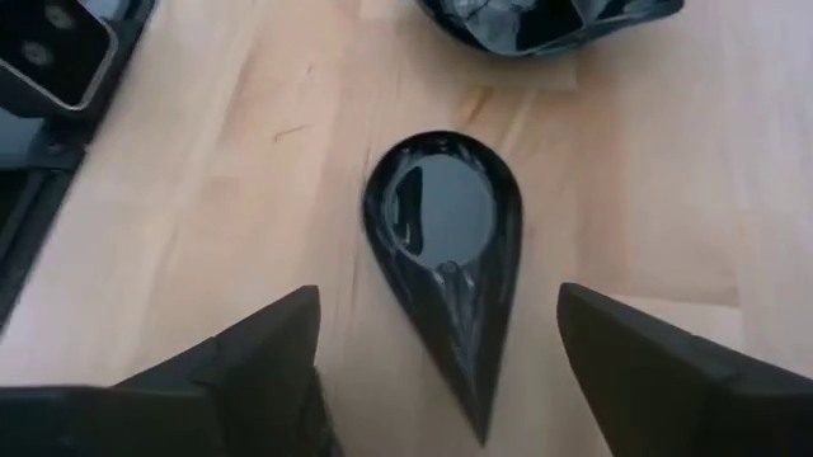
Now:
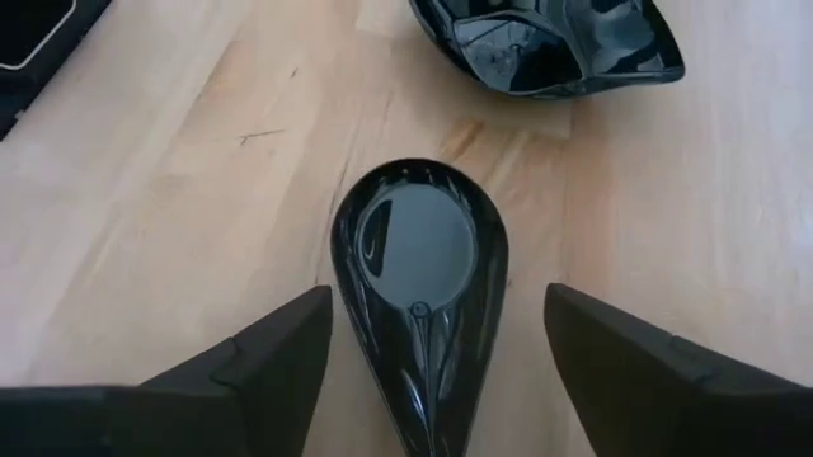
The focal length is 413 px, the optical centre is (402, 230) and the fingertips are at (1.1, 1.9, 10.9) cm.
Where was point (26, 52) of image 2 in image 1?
[81, 93]
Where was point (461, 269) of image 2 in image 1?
[482, 227]
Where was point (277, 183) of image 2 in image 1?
[310, 173]
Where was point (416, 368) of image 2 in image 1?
[450, 324]
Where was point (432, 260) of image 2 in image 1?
[455, 220]
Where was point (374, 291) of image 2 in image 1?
[404, 255]
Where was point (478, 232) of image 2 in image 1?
[494, 191]
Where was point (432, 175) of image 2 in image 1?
[445, 145]
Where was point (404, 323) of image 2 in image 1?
[434, 281]
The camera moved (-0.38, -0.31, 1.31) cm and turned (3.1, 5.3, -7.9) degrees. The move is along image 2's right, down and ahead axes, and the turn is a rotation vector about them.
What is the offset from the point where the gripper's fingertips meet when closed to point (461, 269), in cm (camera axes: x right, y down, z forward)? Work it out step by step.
Same point in image 1: (482, 227)
Lens distortion: small
Corrected for the turn = (482, 227) rotated by (-3.1, -5.3, 7.9) degrees = (441, 257)
Shift in x = 441 − 461 = -20 px
Pixels from centre = 441 − 402 = 39 px
Depth = (focal length × move right − pixels from centre × move ahead) ÷ shift = (413 × (-0.38) − 39 × 1.31) ÷ (-20) = (-156.94 − 51.09) ÷ (-20) = -208.03 ÷ (-20) = 10.4 cm
Right of the camera = (x − centre x) × depth ÷ focal length = (461 − 402) × 10.4 ÷ 413 = 1.5 cm
Down from the camera = (y − centre y) × depth ÷ focal length = (269 − 230) × 10.4 ÷ 413 = 1.0 cm
Offset = (right, down, depth) − fingertips = (1.5, 1.0, 10.4) − (1.1, 1.9, 10.9) = (0.4, -0.9, -0.5) cm
If I closed now, would that point be between the fingertips? yes
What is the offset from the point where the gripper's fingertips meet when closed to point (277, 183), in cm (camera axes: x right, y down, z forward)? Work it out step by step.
Same point in image 1: (310, 173)
Lens distortion: small
Corrected for the turn = (310, 173) rotated by (-3.1, -5.3, 7.9) degrees = (277, 180)
Shift in y = 180 − 183 = -3 px, too small to triangulate
Estimated depth ≈ 13.7 cm
Right of the camera = (x − centre x) × depth ÷ focal length = (277 − 402) × 13.7 ÷ 413 = -4.1 cm
Down from the camera = (y − centre y) × depth ÷ focal length = (183 − 230) × 13.7 ÷ 413 = -1.6 cm
Offset = (right, down, depth) − fingertips = (-4.1, -1.6, 13.7) − (1.1, 1.9, 10.9) = (-5.2, -3.5, 2.8) cm
If I closed now, would that point be between the fingertips? no
